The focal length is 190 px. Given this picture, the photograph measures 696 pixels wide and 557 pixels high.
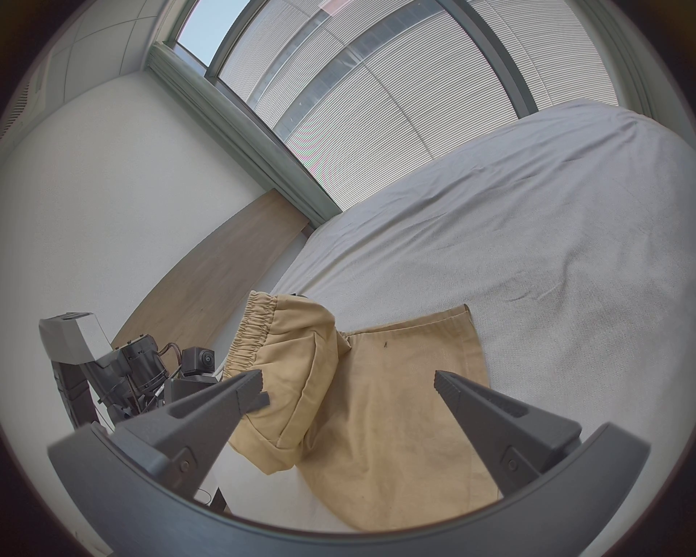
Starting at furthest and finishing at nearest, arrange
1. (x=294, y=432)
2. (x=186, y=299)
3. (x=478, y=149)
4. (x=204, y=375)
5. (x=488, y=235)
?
1. (x=186, y=299)
2. (x=478, y=149)
3. (x=488, y=235)
4. (x=204, y=375)
5. (x=294, y=432)

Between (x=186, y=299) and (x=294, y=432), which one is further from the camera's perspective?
(x=186, y=299)

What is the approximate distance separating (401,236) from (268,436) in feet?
1.590

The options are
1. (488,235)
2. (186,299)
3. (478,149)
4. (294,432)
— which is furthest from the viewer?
(186,299)

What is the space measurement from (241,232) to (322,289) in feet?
2.616

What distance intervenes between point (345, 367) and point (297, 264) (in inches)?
32.44

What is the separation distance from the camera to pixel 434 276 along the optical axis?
313mm

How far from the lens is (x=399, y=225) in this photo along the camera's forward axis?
536 millimetres

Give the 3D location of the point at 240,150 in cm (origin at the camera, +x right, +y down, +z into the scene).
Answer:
(-78.7, -94.0, 110.2)

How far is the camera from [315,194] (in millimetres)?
1266

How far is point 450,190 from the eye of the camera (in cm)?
48.6

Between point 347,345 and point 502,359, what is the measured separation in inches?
8.88

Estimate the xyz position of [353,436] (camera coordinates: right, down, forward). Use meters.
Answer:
(0.008, 0.205, 0.203)

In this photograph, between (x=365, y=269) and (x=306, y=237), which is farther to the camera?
(x=306, y=237)

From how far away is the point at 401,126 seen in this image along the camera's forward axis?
0.886 metres

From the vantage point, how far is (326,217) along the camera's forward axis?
4.504 ft

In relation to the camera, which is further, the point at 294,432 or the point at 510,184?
the point at 510,184

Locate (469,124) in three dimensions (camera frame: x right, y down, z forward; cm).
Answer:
(68.8, -86.4, 74.8)

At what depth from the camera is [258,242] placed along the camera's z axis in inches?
43.78

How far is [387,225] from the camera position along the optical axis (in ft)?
1.899

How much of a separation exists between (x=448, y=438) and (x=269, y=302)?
0.234 m

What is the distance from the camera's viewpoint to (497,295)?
207 mm

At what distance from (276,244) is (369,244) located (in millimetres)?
838
